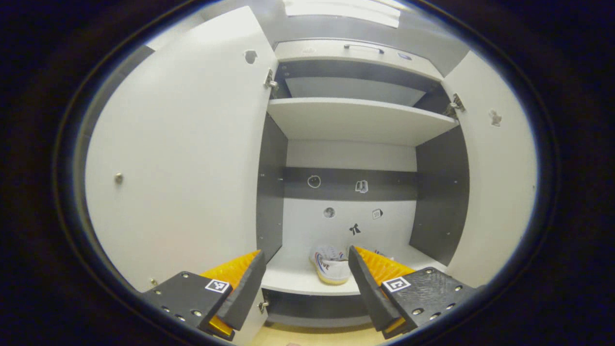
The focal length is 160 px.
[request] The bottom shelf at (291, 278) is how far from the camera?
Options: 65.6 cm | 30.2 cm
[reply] 30.2 cm
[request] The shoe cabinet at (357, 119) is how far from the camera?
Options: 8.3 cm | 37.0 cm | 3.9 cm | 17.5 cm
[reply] 37.0 cm
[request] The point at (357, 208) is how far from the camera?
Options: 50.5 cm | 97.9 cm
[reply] 50.5 cm
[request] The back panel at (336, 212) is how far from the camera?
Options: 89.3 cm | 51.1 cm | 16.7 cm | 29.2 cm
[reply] 51.1 cm
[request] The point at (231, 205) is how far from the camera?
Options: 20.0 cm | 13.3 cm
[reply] 20.0 cm
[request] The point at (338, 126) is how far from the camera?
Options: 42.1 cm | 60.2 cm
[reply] 42.1 cm
